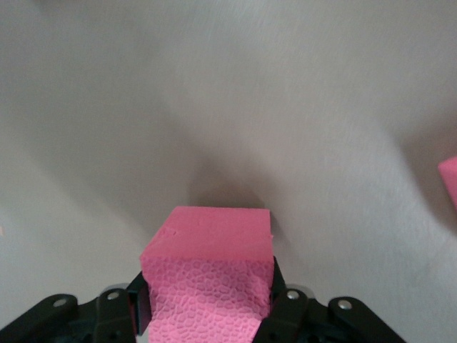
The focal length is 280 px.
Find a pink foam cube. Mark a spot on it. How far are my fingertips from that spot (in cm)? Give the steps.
Where the fingertips would meet: pixel (213, 279), depth ≈ 16.4 cm
Pink foam cube: pixel (208, 264), depth ≈ 11.6 cm
Forward = object depth - fingertip depth = 11.6 - 16.4 = -4.8 cm
Right of the fingertips ≈ 0.1 cm
Down from the fingertips ≈ -2.4 cm
Straight-line distance = √(forward² + right² + down²) = √((-4.8)² + 0.1² + (-2.4)²) = 5.4 cm
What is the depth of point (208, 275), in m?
0.117
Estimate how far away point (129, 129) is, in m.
0.177
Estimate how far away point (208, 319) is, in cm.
12.3
